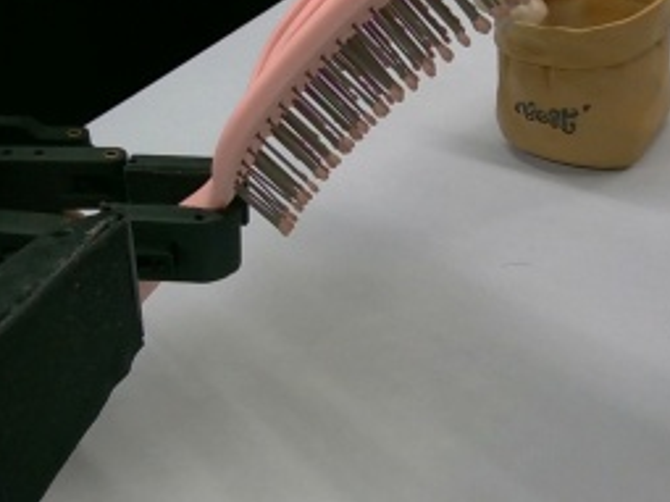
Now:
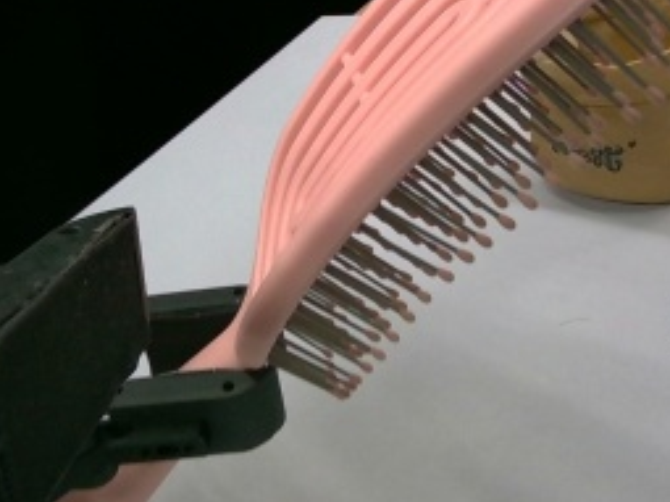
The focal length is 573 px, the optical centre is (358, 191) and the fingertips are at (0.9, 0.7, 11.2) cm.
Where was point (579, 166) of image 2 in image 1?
[536, 126]
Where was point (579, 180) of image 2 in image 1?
[534, 140]
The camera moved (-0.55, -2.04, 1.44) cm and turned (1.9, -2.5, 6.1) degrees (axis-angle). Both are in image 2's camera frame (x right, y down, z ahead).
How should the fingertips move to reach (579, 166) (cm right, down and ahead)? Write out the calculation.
Same point in image 1: (536, 126)
Lens distortion: small
With the camera's turn undone = (536, 126) rotated by (-1.9, 2.5, -6.1) degrees = (556, 124)
Disparity in y = 124 − 166 = -42 px
Pixels from centre = 124 − 191 = -67 px
Depth = (focal length × move down − pixels from centre × move ahead) / disparity = (573 × (-2.04) − (-67) × 1.44) / (-42) = (-1168.92 − (-96.48)) / (-42) = -1072.44 / (-42) = 25.5 cm
Right of the camera = (x − centre x) × depth / focal length = (579 − 358) × 25.5 / 573 = 9.8 cm
Down from the camera = (y − centre y) × depth / focal length = (166 − 191) × 25.5 / 573 = -1.1 cm
From the fingertips = (right, down, depth) − fingertips = (9.8, -1.1, 25.5) − (0.9, 0.7, 11.2) = (8.9, -1.8, 14.3) cm
Between the fingers? no
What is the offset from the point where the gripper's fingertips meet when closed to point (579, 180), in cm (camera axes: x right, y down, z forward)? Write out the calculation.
Same point in image 1: (534, 140)
Lens distortion: small
With the camera's turn undone = (534, 140) rotated by (-1.9, 2.5, -6.1) degrees = (556, 139)
Disparity in y = 139 − 180 = -41 px
Pixels from centre = 139 − 191 = -52 px
Depth = (focal length × move down − pixels from centre × move ahead) / disparity = (573 × (-2.04) − (-52) × 1.44) / (-41) = (-1168.92 − (-74.88)) / (-41) = -1094.04 / (-41) = 26.7 cm
Right of the camera = (x − centre x) × depth / focal length = (579 − 358) × 26.7 / 573 = 10.3 cm
Down from the camera = (y − centre y) × depth / focal length = (180 − 191) × 26.7 / 573 = -0.5 cm
From the fingertips = (right, down, depth) − fingertips = (10.3, -0.5, 26.7) − (0.9, 0.7, 11.2) = (9.4, -1.2, 15.5) cm
Between the fingers? no
